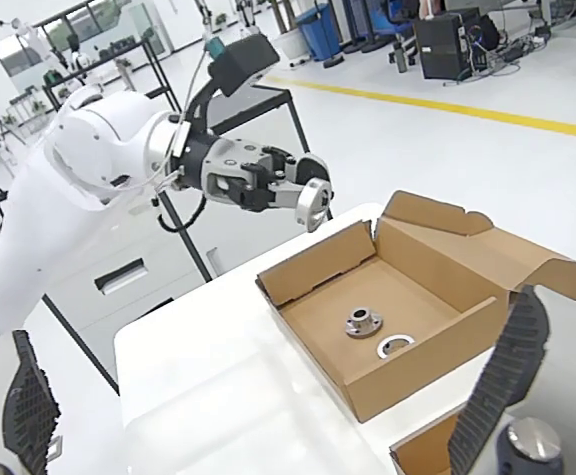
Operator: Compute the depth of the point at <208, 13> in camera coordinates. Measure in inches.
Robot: approx. 237.7 in
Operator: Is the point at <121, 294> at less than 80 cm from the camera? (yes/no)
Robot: no
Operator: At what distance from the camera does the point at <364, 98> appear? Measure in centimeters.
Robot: approx. 427.4 cm
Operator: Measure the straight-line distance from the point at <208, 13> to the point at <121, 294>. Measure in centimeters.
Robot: approx. 563.0 cm
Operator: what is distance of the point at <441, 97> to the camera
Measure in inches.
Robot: approx. 143.0 in
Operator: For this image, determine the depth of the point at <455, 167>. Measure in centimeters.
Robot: approx. 263.9 cm
